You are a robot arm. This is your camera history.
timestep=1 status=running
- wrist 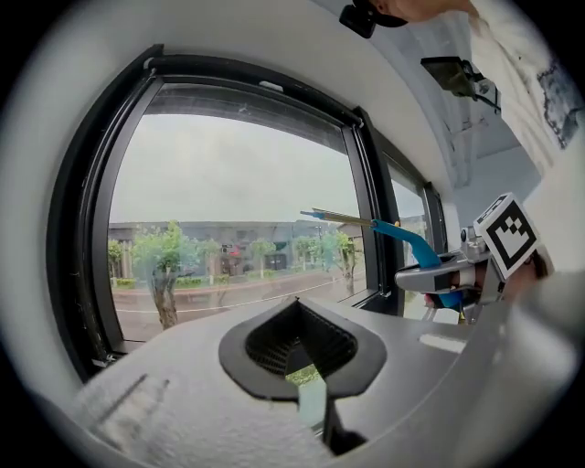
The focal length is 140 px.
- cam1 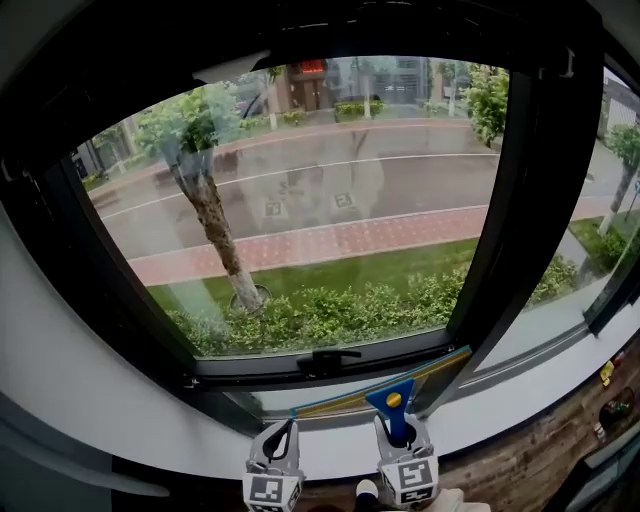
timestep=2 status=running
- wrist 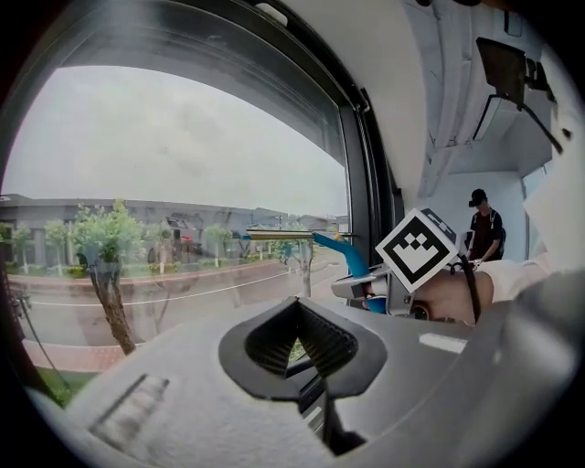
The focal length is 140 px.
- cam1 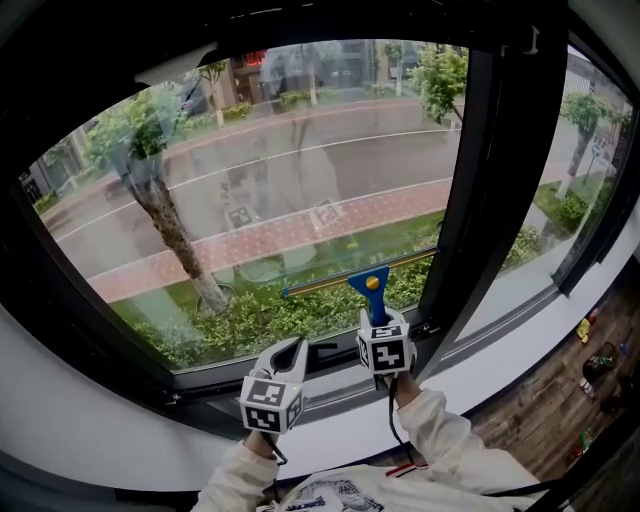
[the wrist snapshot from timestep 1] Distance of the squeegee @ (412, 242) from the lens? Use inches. Depth: 6.8 inches.
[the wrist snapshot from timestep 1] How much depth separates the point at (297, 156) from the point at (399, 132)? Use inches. It's 8.6 inches farther away.
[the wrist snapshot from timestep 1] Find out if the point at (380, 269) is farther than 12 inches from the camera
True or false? True
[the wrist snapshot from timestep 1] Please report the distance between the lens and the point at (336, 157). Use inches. That's 20.6 inches.
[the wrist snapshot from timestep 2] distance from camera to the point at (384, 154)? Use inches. That's 14.5 inches.
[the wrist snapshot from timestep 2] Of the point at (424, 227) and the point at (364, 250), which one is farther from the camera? The farther one is the point at (364, 250).
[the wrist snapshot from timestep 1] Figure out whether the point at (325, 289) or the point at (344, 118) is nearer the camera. The point at (325, 289) is the nearer one.
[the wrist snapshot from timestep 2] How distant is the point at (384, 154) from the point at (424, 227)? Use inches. Somewhere around 15.6 inches.
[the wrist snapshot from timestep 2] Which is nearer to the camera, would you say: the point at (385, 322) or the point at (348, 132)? The point at (385, 322).
